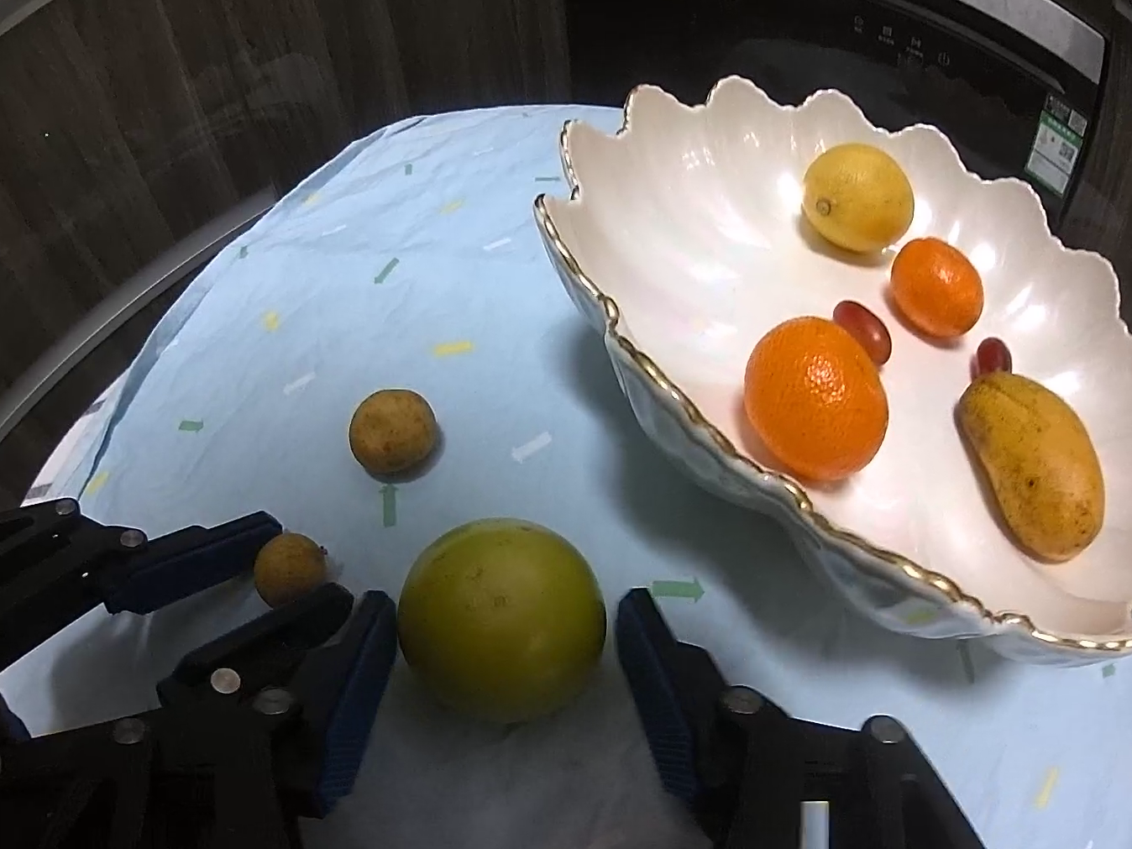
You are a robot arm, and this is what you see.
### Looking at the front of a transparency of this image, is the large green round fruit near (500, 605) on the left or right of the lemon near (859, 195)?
left

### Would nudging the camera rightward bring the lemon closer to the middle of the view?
yes

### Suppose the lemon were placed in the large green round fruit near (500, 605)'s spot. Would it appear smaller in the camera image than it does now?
no

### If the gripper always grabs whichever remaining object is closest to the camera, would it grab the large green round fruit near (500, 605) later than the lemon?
no

